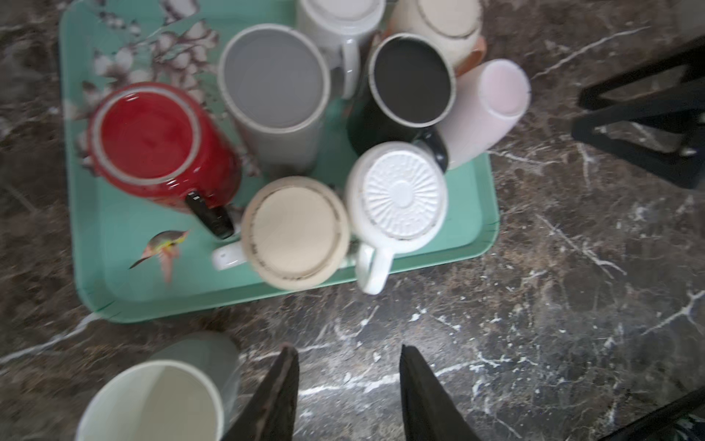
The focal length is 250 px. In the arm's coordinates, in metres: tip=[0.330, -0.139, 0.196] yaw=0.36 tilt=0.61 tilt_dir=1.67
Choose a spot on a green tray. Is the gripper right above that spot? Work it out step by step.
Green tray: at (116, 221)
Going straight down, the gripper lands at: (316, 291)
Gap right in the image: about -0.198 m
Gap up in the image: about 0.069 m
Image right, in the arm's axes = (cos(yaw), sin(yaw)) = (cos(0.36), sin(0.36)) = (0.936, 0.352)
Image up, in the arm's axes = (-sin(yaw), cos(yaw)) = (-0.352, 0.936)
Move = gap right * image right + gap up * image up = -0.198 * (0.936, 0.352) + 0.069 * (-0.352, 0.936) = (-0.210, -0.005) m
New position = tip + move = (0.330, -0.139) + (-0.210, -0.005) = (0.120, -0.144) m
Distance to move = sqrt((-0.210)^2 + (-0.005)^2) = 0.210 m
Lined up (within 0.02 m)? 0.210 >= 0.02, so no
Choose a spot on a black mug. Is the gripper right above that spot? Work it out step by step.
Black mug: at (405, 98)
Going straight down, the gripper lands at: (316, 291)
Gap right in the image: about 0.066 m
Gap up in the image: about 0.160 m
Image right, in the arm's axes = (cos(yaw), sin(yaw)) = (cos(0.36), sin(0.36)) = (0.936, 0.352)
Image up, in the arm's axes = (-sin(yaw), cos(yaw)) = (-0.352, 0.936)
Move = gap right * image right + gap up * image up = 0.066 * (0.936, 0.352) + 0.160 * (-0.352, 0.936) = (0.005, 0.173) m
New position = tip + move = (0.330, -0.139) + (0.005, 0.173) = (0.335, 0.034) m
Distance to move = sqrt(0.005^2 + 0.173^2) = 0.173 m
Lined up (within 0.02 m)? 0.173 >= 0.02, so no
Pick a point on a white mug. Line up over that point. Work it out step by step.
White mug: at (493, 98)
Going straight down, the gripper lands at: (316, 291)
Gap right in the image: about 0.146 m
Gap up in the image: about 0.165 m
Image right, in the arm's axes = (cos(yaw), sin(yaw)) = (cos(0.36), sin(0.36)) = (0.936, 0.352)
Image up, in the arm's axes = (-sin(yaw), cos(yaw)) = (-0.352, 0.936)
Move = gap right * image right + gap up * image up = 0.146 * (0.936, 0.352) + 0.165 * (-0.352, 0.936) = (0.079, 0.206) m
New position = tip + move = (0.330, -0.139) + (0.079, 0.206) = (0.409, 0.067) m
Distance to move = sqrt(0.079^2 + 0.206^2) = 0.221 m
Lined up already (within 0.02 m)? 0.221 >= 0.02, so no
